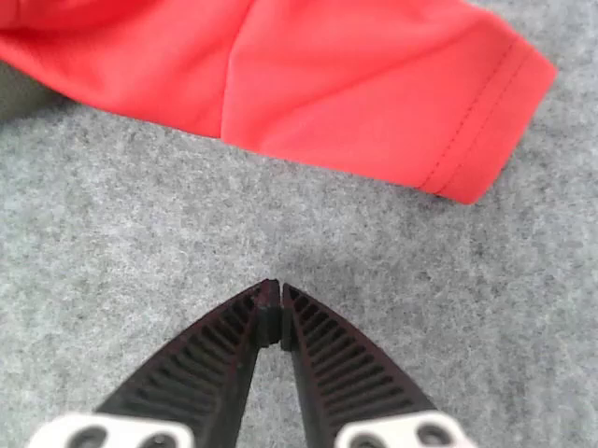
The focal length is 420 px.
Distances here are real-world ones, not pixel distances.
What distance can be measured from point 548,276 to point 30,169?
0.177 metres

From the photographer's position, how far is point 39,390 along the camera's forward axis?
13.6cm

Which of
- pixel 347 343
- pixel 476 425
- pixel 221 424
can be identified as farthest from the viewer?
pixel 476 425

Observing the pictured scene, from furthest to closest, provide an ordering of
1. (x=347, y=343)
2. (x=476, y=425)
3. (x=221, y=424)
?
(x=476, y=425)
(x=347, y=343)
(x=221, y=424)

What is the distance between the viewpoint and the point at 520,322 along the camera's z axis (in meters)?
0.137

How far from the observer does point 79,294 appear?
0.456 feet

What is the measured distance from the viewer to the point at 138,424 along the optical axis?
0.070 meters

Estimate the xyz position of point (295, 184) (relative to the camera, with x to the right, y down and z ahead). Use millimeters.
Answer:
(-4, -14, 142)

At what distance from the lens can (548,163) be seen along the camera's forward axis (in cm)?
14.3

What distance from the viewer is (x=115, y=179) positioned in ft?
0.470

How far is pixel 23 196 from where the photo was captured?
0.143 meters

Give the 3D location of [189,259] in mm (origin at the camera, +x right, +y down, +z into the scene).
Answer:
(-39, 11, 140)

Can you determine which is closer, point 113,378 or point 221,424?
point 221,424

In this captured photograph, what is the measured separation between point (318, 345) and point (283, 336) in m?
0.021

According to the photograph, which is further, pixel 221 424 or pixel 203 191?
pixel 203 191

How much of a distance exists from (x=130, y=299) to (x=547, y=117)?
153 millimetres

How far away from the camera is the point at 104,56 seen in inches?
4.65

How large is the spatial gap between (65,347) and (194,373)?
0.075 metres

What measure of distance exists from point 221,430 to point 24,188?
0.115 metres

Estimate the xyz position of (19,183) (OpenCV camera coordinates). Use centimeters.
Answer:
(-9.8, -1.4, 14.3)

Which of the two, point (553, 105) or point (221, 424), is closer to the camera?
point (221, 424)

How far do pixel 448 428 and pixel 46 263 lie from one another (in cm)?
13.2

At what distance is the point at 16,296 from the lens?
13.9cm
